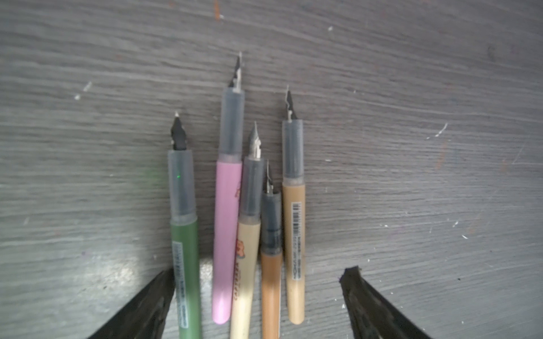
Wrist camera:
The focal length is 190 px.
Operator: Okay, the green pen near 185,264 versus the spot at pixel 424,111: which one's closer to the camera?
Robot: the green pen near 185,264
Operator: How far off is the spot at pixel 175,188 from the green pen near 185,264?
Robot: 3.4 centimeters
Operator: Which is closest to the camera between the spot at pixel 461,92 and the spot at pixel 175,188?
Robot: the spot at pixel 175,188
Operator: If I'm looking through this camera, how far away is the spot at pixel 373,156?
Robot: 11.8 centimeters
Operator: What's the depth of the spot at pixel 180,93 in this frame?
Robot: 8.6 centimeters
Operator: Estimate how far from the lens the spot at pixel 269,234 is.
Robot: 9.7 centimeters
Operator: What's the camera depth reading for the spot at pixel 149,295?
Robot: 7.4 centimeters
